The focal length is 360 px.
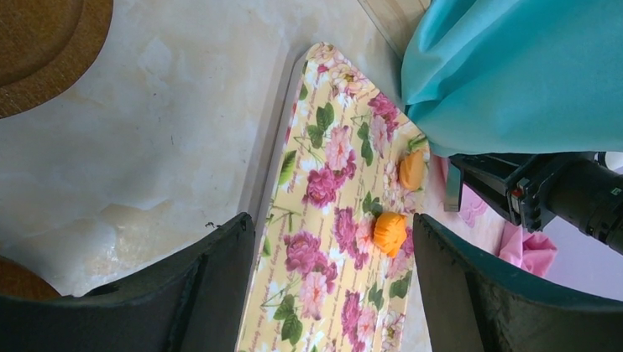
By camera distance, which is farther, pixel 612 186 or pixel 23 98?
pixel 612 186

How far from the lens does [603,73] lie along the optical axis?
224 millimetres

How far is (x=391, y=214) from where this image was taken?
31.4 centimetres

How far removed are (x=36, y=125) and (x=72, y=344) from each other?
0.12 metres

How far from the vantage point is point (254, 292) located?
0.712 feet

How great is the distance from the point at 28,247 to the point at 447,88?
1.051 ft

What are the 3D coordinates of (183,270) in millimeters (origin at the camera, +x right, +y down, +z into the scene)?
(-31, 23, 89)

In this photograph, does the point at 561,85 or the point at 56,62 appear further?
the point at 561,85

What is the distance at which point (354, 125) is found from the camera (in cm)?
29.0

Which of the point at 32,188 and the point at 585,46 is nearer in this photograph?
the point at 32,188

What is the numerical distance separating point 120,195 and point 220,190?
51mm

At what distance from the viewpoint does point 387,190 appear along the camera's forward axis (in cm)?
33.7

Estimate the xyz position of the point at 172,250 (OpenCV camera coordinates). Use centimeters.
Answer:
(-6.7, 3.6, 17.9)

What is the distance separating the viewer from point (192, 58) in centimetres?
18.3

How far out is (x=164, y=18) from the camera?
0.17 metres

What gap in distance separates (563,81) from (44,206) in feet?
0.98

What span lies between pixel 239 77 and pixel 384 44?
177mm

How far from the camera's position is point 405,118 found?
1.098ft

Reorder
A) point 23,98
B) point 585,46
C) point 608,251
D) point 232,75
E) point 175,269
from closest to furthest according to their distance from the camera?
point 175,269
point 23,98
point 232,75
point 585,46
point 608,251

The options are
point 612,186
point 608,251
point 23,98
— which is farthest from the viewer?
point 608,251

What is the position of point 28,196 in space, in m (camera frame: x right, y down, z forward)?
(-0.102, 0.007, 0.136)

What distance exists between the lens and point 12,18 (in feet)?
0.40

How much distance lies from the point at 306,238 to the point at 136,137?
5.01 inches
